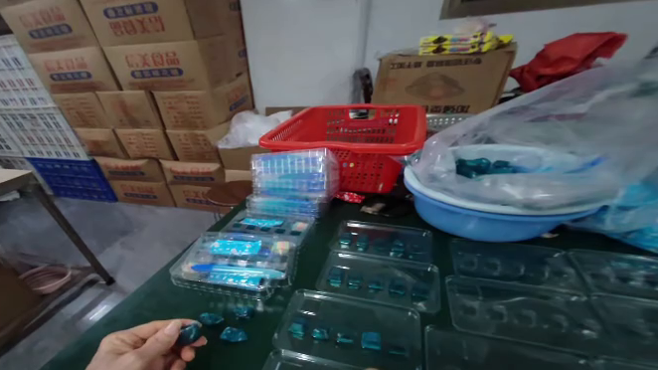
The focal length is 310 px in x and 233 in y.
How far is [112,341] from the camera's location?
0.731 ft

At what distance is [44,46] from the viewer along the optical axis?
4.670 feet

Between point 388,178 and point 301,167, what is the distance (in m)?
0.222

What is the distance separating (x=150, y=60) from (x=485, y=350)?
1694 mm

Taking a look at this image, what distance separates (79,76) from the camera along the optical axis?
4.859 feet

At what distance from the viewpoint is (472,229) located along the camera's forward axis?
55.2 cm

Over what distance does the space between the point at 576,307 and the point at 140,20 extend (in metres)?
1.693

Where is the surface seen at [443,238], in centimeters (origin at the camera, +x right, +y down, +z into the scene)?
(18.6, 12.1, 56.0)

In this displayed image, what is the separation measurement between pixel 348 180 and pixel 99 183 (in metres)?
2.245

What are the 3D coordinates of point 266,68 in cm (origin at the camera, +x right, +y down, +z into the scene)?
(-39.9, -93.7, 203.7)

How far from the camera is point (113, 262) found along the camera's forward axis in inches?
57.42

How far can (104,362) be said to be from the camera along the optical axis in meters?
0.201

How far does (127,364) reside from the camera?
20.3cm

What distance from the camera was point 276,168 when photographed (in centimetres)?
58.9

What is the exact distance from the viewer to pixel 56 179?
7.098 feet

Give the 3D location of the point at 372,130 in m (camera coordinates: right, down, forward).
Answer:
(0.147, -0.262, 1.281)

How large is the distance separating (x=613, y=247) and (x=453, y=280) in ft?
0.971
